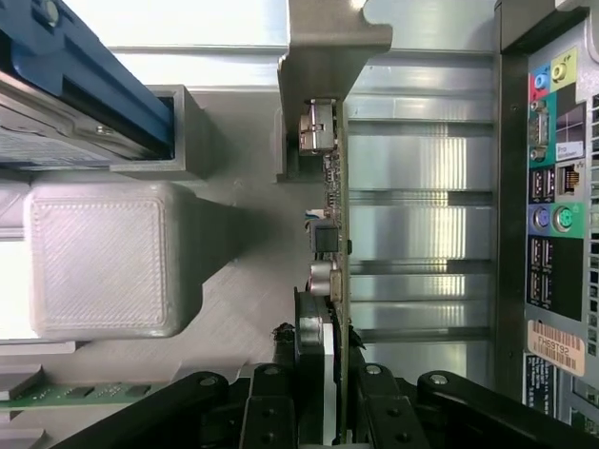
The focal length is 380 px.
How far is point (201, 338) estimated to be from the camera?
205 mm

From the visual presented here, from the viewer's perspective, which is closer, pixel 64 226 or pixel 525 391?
pixel 64 226

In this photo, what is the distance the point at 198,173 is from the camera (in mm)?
183

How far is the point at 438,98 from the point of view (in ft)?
0.703

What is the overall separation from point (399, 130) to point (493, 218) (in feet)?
0.234

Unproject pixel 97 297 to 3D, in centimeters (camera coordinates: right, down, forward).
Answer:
(-3.5, 1.3, 6.4)

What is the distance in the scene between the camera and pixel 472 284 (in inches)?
8.55

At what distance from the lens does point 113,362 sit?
20.3 cm

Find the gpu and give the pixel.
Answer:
(335, 186)

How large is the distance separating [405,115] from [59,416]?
255 mm

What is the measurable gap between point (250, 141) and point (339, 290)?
0.112 metres

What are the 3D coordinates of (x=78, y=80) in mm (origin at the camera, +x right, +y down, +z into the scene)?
(-55, -36, 93)

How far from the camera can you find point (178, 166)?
0.536 feet

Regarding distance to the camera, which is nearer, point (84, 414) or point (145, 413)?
point (145, 413)

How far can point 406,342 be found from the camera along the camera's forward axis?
21.6cm

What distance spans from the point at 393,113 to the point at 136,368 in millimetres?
202

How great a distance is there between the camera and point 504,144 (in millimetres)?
198
